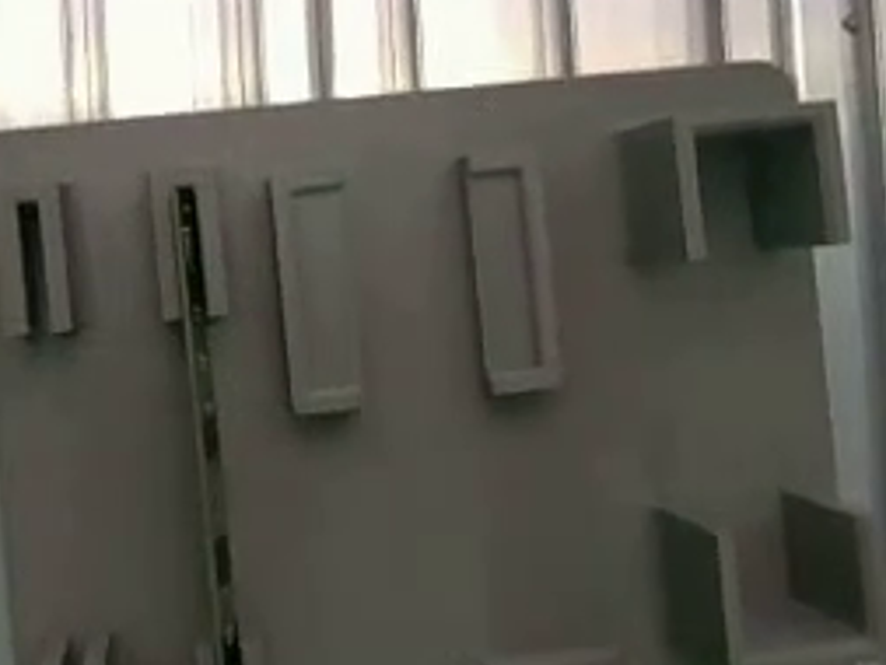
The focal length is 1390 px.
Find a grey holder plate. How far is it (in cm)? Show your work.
Location: (516, 348)
Endpoints: (13, 575), (832, 500)
Size in the image = √((832 - 13)² + (575 - 500)²) = 822 px
Actual size ≈ 20.1 cm
Depth = focal length × actual size / size in the image = 1390 × 20.1 / 822 = 34.0 cm
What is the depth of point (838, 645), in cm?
30.7
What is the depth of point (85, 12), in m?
0.353
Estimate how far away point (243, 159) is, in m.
0.339
